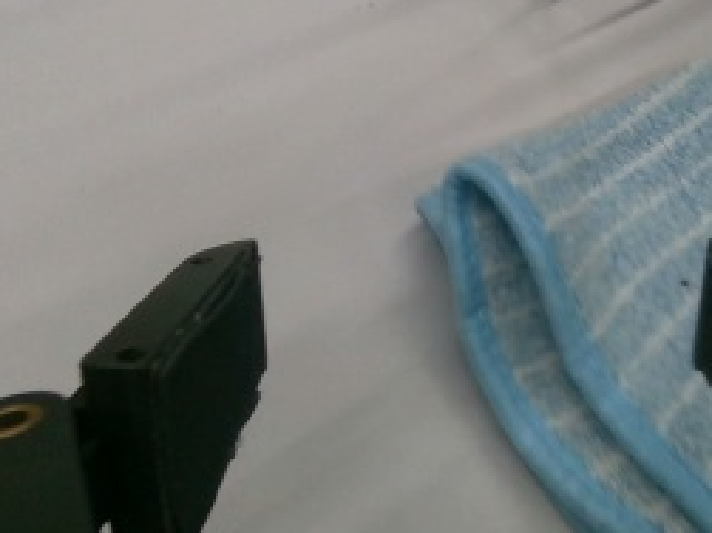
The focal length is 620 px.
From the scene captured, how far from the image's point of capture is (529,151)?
19.1 cm

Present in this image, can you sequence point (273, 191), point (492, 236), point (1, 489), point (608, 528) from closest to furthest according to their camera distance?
point (1, 489) → point (608, 528) → point (492, 236) → point (273, 191)

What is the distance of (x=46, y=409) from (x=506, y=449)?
0.377 ft

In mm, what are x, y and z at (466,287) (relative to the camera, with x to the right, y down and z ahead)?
(29, 6, 159)

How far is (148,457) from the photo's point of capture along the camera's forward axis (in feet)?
0.220

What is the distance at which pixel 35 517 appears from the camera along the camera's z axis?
0.171 feet

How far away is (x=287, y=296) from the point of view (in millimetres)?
172

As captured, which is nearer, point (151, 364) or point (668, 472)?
point (151, 364)

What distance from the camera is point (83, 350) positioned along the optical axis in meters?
0.163

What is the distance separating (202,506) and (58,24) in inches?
7.94

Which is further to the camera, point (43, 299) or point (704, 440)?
point (43, 299)

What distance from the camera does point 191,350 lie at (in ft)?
0.236

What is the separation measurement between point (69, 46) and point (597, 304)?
0.192 metres

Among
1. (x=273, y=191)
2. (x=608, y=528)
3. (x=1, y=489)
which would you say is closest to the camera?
(x=1, y=489)

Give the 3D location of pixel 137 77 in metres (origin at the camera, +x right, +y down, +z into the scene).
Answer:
(-0.072, -0.063, 0.209)

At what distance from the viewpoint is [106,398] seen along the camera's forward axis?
6.6 centimetres

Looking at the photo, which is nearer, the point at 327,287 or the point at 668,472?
the point at 668,472

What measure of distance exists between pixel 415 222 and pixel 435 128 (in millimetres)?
39

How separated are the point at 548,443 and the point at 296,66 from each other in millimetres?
148

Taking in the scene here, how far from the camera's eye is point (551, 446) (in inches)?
5.76

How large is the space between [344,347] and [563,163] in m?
0.091

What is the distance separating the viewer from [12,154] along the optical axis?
0.192m

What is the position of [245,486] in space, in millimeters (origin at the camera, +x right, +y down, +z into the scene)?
(-25, 51, 148)
